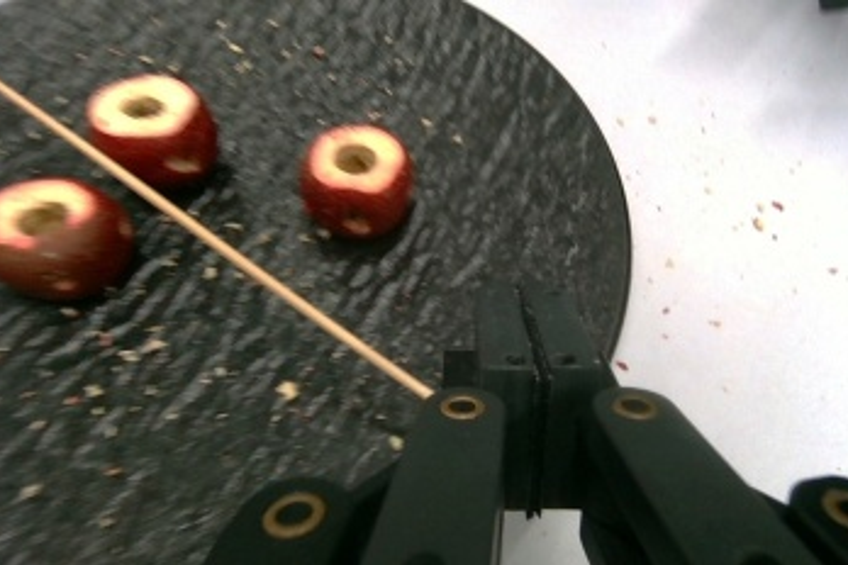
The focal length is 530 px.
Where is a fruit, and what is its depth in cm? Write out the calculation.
Pixel: (52, 227)
Edge pixels: (54, 178), (54, 298)
Size in pixels = 298 - 178 = 120 px
True size ≈ 2.9 cm
Distance from the camera = focal length * true size / size in pixels = 530 * 2.9 / 120 = 12.8 cm
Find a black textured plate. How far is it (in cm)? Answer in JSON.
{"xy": [120, 424], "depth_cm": 11.5}
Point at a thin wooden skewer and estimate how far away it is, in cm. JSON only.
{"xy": [354, 344], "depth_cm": 13.1}
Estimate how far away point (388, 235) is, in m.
0.151
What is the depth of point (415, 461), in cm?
6.1
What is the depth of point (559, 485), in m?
0.079
